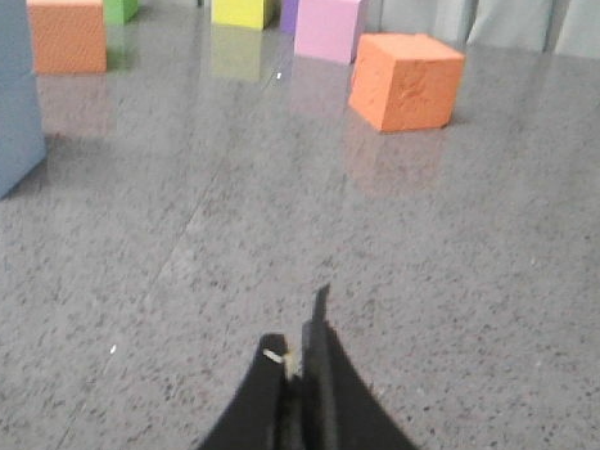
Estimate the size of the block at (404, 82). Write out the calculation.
Actual size ≈ 8.4 cm
Edges: (353, 72), (455, 93)
Size in the image = sqrt((455 - 353)^2 + (93 - 72)^2) = 104 px
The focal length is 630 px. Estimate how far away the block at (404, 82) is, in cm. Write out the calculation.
Distance from the camera = focal length * actual size / size in the image = 630 * 8.4 / 104 = 50.9 cm
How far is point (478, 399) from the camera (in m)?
0.27
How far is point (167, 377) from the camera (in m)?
0.27
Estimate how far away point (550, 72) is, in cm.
67.6
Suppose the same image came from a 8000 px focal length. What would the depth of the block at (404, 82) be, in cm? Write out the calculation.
Distance from the camera = focal length * actual size / size in the image = 8000 * 8.4 / 104 = 646.2 cm
